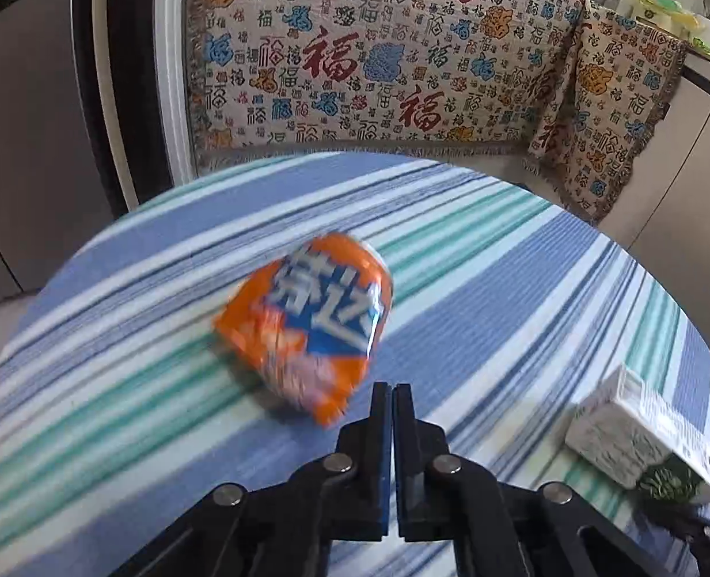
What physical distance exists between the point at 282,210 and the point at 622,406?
269 mm

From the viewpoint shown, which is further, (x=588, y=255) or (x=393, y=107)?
(x=393, y=107)

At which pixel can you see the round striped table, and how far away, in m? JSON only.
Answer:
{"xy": [107, 360], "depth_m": 0.165}

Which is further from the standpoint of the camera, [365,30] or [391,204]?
[365,30]

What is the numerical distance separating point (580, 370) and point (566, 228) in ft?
0.61

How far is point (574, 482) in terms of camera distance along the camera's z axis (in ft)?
0.48

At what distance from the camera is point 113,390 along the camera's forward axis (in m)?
0.15

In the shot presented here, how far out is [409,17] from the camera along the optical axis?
1.833 ft

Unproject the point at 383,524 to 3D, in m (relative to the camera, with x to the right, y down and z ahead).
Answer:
(0.005, 0.049, 0.062)

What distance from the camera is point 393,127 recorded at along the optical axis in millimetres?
772

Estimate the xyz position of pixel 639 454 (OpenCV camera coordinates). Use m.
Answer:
(0.157, 0.094, 0.132)

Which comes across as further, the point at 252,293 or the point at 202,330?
the point at 202,330

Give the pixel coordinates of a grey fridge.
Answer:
[4, 101]

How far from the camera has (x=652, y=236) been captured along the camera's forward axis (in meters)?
0.65

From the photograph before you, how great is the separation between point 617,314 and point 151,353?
34.8cm

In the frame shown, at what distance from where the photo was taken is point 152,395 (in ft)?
0.52

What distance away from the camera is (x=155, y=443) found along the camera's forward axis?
14.2 cm

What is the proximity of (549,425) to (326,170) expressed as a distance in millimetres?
281

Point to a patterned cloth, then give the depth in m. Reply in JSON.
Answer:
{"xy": [384, 50], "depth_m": 0.611}

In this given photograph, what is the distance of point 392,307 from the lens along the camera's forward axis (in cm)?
22.0

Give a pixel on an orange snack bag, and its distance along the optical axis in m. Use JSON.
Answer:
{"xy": [310, 332], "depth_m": 0.154}
